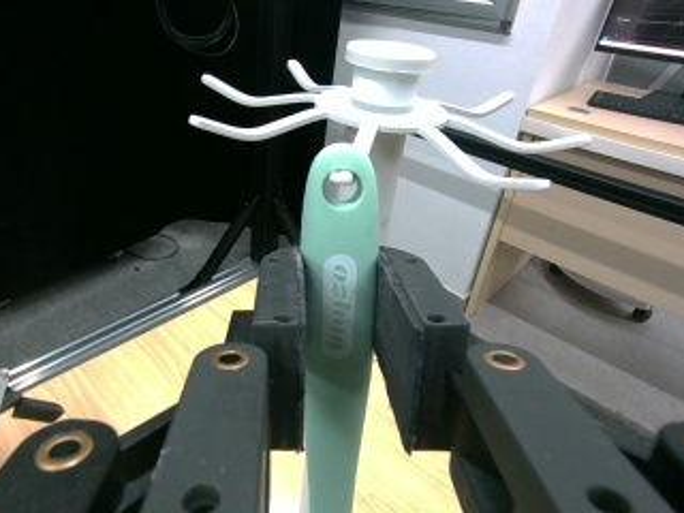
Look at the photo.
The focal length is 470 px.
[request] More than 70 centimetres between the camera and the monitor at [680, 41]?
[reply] yes
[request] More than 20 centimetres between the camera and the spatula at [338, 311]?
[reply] no
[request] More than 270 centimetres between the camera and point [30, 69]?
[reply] no
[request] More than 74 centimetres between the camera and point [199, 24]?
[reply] yes
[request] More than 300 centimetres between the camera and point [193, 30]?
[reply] no
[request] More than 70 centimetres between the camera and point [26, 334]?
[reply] yes
